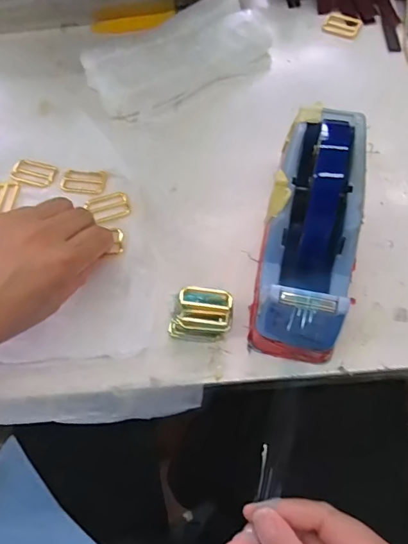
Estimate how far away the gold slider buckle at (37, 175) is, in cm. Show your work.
Opposite edges: (12, 168), (54, 178)
Real size ≈ 4.6 cm
Apparent size = √((54 - 12)² + (178 - 168)²) = 43 px
Focal length ≈ 430 px
Distance = focal length × real size / apparent size = 430 × 4.6 / 43 = 46.0 cm
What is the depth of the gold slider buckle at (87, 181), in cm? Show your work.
Opposite edges: (61, 181), (106, 183)
Real size ≈ 4.7 cm
Apparent size = √((106 - 61)² + (183 - 181)²) = 45 px
Distance = focal length × real size / apparent size = 430 × 4.7 / 45 = 44.9 cm
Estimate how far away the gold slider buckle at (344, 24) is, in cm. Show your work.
Opposite edges: (324, 20), (359, 31)
Real size ≈ 4.5 cm
Apparent size = √((359 - 324)² + (31 - 20)²) = 37 px
Distance = focal length × real size / apparent size = 430 × 4.5 / 37 = 52.3 cm
